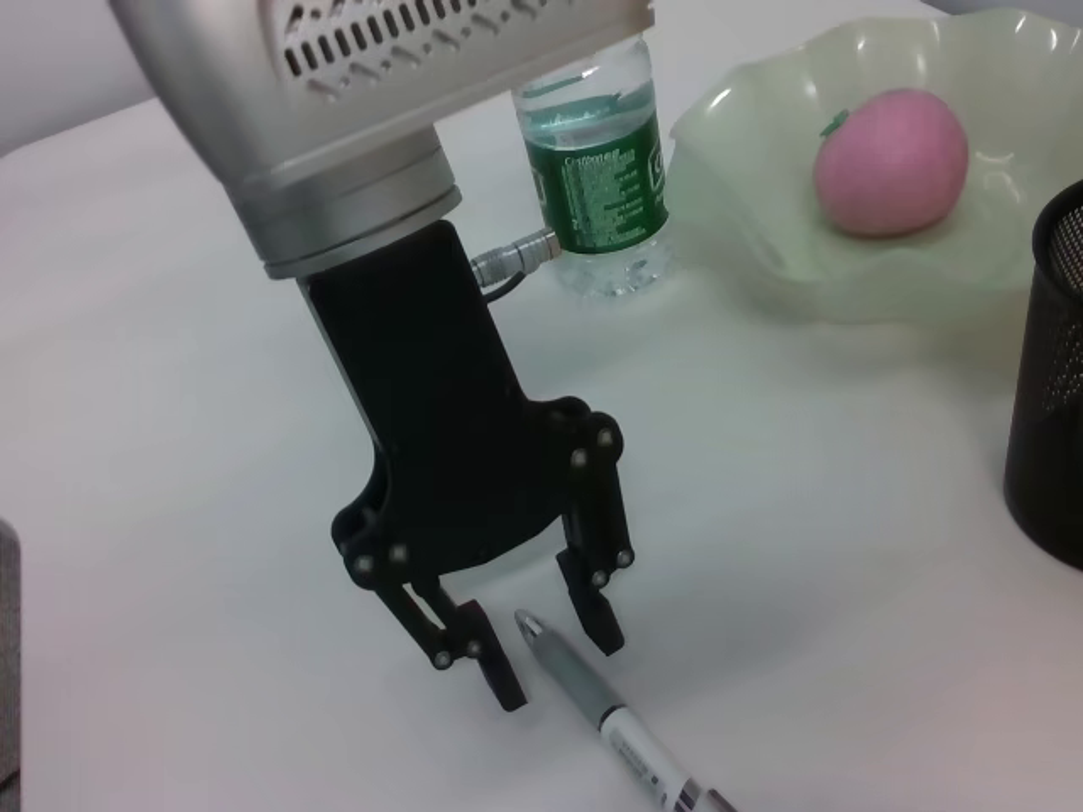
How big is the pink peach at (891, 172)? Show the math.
Physical span: about 6.3 cm
Edge pixels: (891, 92), (891, 237)
Span in pixels = 237 - 92 = 145 px
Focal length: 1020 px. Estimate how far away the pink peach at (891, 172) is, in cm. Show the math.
Depth = focal length * physical span / span in pixels = 1020 * 6.3 / 145 = 44.3 cm
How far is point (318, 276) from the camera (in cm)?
21.9
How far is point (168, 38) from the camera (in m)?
0.183
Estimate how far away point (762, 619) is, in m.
0.339
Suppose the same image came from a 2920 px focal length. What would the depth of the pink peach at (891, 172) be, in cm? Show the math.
Depth = focal length * physical span / span in pixels = 2920 * 6.3 / 145 = 126.9 cm
